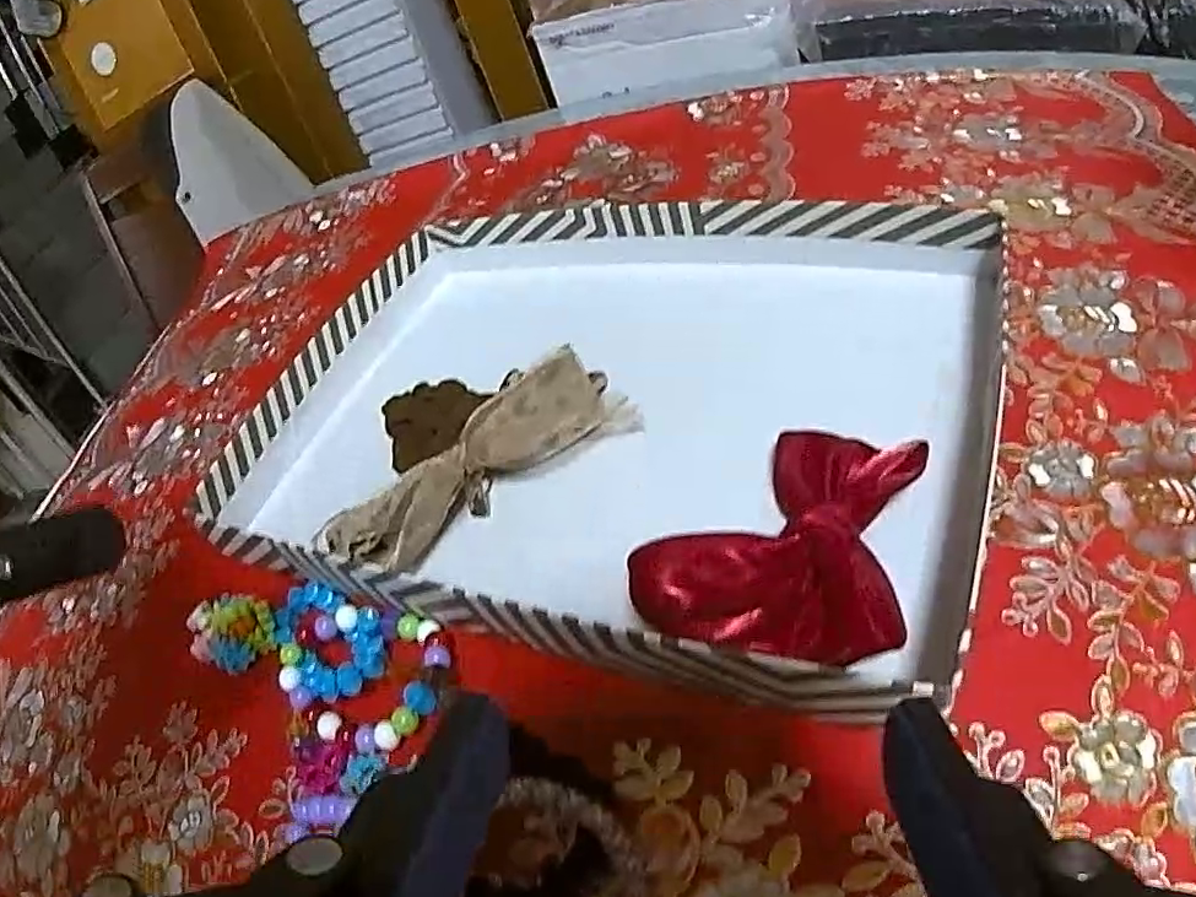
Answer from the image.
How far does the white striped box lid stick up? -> 1.2 inches.
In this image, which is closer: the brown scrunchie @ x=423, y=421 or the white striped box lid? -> The white striped box lid.
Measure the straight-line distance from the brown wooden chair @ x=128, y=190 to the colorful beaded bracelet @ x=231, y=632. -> 50.8 inches.
